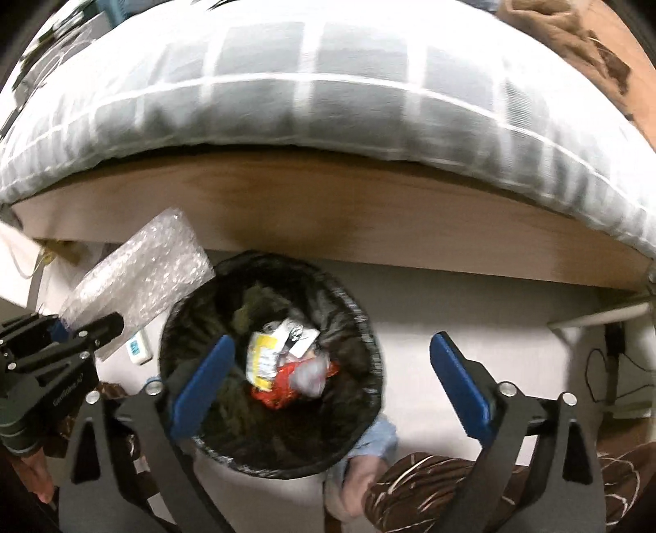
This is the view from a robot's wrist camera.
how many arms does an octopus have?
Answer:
eight
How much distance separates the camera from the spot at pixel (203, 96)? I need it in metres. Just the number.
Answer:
0.091
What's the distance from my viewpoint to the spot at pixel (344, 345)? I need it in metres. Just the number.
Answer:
0.342
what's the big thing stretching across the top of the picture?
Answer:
it's grey and white checked bedding on a bed.
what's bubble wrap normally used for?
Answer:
it's used to cushion fragile things so they don't break when they're packed or shipped.
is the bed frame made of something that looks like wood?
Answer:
yes, it looks like wood
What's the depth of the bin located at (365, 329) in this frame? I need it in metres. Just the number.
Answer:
0.280
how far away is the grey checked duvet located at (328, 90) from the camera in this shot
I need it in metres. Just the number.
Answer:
0.092
